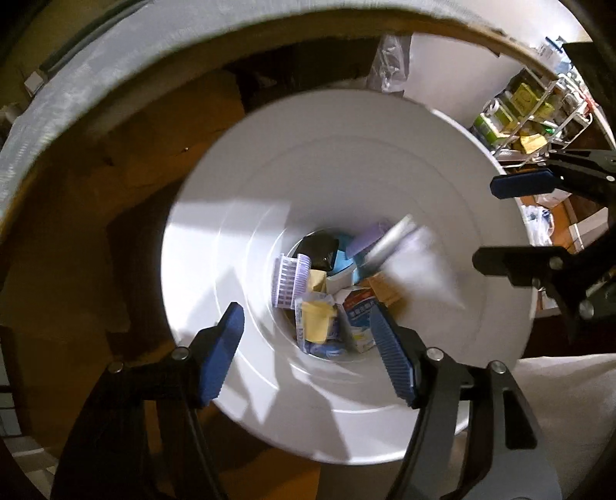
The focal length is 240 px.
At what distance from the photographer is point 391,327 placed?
0.09 metres

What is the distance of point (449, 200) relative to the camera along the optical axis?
0.21 m

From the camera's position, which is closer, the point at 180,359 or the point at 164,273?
the point at 180,359

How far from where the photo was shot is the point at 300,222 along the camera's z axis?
0.996 ft

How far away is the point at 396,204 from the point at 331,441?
0.25 metres

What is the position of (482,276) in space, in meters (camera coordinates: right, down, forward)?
(0.173, 0.025, 0.182)

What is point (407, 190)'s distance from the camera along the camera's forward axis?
0.24 meters

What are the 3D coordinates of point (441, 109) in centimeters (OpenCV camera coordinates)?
(39.9, -41.6, 51.7)

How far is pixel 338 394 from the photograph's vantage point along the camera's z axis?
6.68 inches

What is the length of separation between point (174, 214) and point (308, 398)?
16.2cm

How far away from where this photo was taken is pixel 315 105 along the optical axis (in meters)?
0.17

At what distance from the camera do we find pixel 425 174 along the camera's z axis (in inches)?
8.40

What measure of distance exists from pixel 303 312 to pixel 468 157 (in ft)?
0.78

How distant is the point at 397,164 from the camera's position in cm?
22.1

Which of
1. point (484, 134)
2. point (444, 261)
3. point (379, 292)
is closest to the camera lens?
point (444, 261)

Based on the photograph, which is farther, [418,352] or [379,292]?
[379,292]

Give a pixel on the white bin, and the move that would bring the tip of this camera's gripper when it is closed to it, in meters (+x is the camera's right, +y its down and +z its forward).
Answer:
(239, 215), offset (-0.058, -0.065, 0.068)

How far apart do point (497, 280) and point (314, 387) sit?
18.9 cm
